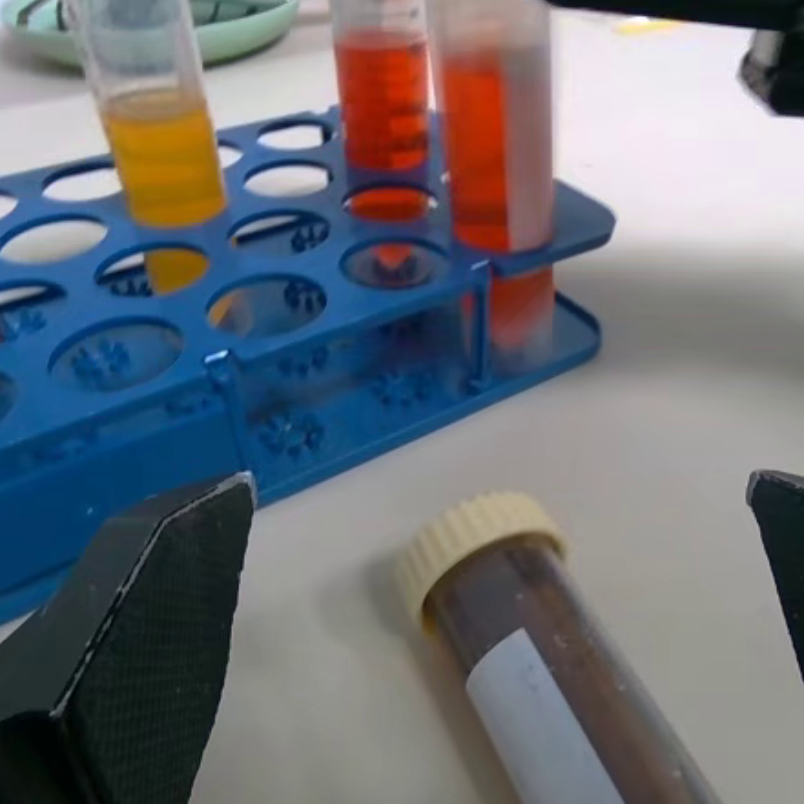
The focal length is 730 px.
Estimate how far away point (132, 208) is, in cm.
20.1
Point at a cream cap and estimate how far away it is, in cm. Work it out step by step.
Position in the image: (485, 520)
Edge pixels: (398, 581), (546, 513)
Span in the image = √((546 − 398)² + (581 − 513)²) = 163 px
True span ≈ 3.2 cm
Distance = focal length × true span / span in the image = 730 × 3.2 / 163 = 14.3 cm
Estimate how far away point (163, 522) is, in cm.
7.5
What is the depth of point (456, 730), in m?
0.141
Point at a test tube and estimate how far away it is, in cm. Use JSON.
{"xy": [615, 795], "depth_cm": 10.7}
